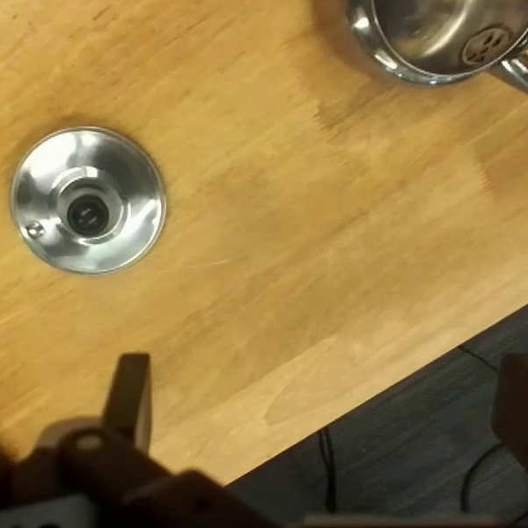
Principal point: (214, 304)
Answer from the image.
In the camera's frame, with x right, y down, z forward, what is the (x, y, z) position of the lid in millimetres? -> -70, -75, 391
